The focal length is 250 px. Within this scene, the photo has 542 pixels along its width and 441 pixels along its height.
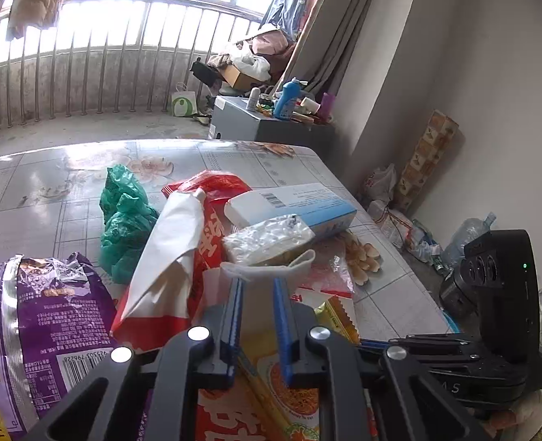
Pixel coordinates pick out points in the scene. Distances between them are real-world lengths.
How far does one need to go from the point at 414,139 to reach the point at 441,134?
0.891 ft

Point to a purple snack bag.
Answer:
(14,338)

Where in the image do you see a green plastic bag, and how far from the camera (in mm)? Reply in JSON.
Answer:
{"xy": [124, 217], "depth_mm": 154}

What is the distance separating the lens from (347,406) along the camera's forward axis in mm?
47

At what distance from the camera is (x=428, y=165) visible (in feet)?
4.325

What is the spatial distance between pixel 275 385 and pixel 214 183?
210 mm

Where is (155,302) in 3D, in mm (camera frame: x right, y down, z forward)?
(-53, 38, 102)

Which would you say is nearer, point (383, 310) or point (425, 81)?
point (383, 310)

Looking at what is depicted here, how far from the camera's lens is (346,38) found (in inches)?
44.00

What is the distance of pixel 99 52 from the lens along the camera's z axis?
48.42 inches

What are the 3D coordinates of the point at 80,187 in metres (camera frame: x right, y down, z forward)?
(-0.221, -0.040, 0.227)

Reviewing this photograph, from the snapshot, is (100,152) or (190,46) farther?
(190,46)

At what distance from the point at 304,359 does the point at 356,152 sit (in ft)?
4.608

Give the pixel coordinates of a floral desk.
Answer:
[31,196]

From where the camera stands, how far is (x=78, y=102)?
1377 mm

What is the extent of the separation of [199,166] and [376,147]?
133.1cm

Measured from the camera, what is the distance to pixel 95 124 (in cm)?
138.4

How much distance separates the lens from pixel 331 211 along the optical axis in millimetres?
280

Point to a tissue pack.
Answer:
(265, 239)

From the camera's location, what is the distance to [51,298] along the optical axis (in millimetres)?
100

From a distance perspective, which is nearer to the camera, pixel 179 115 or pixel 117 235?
pixel 117 235
